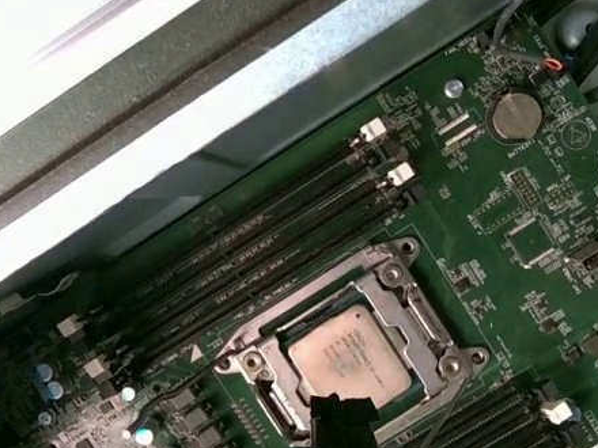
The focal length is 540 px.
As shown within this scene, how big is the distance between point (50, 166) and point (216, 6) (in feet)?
0.116

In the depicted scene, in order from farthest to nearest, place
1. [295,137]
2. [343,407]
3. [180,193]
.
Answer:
[295,137] > [180,193] > [343,407]

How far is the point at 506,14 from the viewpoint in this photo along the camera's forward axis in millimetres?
191

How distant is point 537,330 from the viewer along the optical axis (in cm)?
22.8

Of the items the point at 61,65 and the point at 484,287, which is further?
the point at 61,65

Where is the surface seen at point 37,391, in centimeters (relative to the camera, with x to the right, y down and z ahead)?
(-11.7, 7.5, 24.3)

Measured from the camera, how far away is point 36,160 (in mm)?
82

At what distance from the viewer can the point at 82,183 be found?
8.3 centimetres

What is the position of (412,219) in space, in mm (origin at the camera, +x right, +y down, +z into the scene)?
(48, -2, 228)

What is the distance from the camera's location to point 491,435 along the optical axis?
0.227m

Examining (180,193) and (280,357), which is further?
(280,357)

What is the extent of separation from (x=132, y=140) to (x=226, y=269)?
0.504ft

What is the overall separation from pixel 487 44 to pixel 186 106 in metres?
0.179

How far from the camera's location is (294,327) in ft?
0.756

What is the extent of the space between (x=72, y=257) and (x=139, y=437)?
0.287ft

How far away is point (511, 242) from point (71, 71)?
0.216m

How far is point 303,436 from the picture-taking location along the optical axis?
23.1 cm

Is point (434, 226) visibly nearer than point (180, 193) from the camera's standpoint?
No

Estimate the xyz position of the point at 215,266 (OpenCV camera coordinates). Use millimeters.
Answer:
(-36, 18, 233)

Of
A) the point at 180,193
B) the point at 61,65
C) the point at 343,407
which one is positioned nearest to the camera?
the point at 343,407

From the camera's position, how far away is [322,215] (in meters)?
0.227

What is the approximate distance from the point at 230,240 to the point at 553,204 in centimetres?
13.8

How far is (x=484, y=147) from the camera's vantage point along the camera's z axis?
224 millimetres
